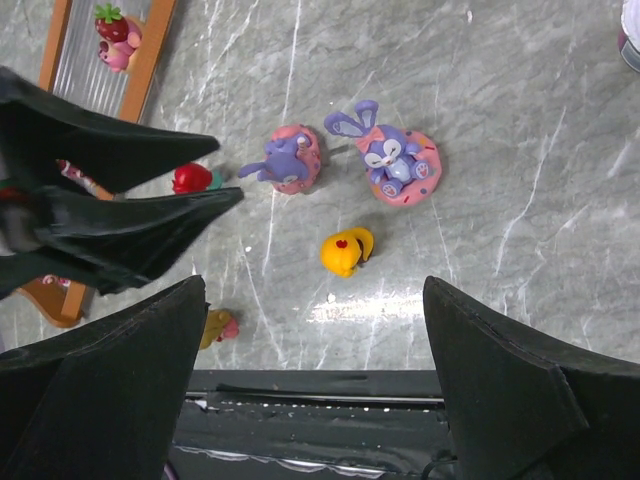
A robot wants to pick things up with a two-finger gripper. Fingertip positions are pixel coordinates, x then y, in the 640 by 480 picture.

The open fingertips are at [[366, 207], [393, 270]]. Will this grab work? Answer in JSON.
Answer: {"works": false, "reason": "slips"}

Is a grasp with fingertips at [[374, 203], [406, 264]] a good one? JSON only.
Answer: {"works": false, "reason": "misses"}

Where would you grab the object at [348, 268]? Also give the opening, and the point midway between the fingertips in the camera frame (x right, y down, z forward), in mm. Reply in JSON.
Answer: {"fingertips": [[339, 220], [362, 284]], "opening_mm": 58, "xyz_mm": [20, 12, 339]}

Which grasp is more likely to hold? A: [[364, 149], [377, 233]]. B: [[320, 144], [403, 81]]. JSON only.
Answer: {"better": "B", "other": "finger_hits_object"}

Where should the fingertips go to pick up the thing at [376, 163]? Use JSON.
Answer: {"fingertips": [[333, 149], [404, 114]]}

